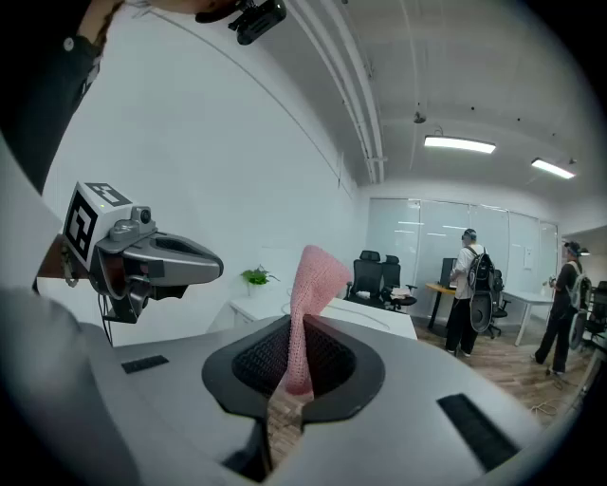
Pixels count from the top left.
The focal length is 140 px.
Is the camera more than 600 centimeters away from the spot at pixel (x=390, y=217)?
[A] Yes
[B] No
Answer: B
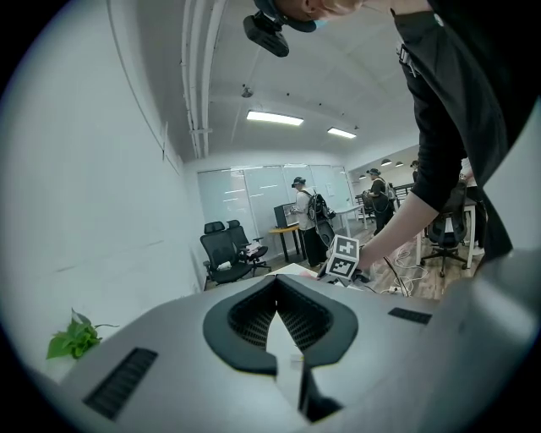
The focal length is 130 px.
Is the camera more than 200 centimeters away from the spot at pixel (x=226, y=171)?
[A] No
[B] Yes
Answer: B
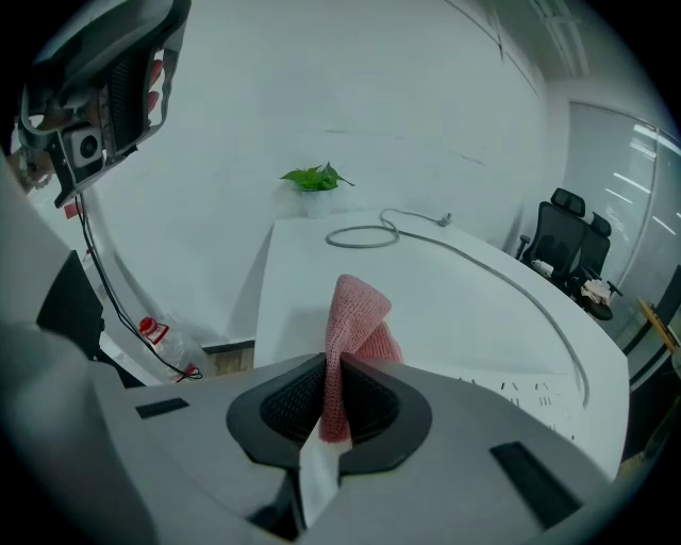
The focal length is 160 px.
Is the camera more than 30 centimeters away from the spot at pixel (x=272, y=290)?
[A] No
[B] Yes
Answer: A
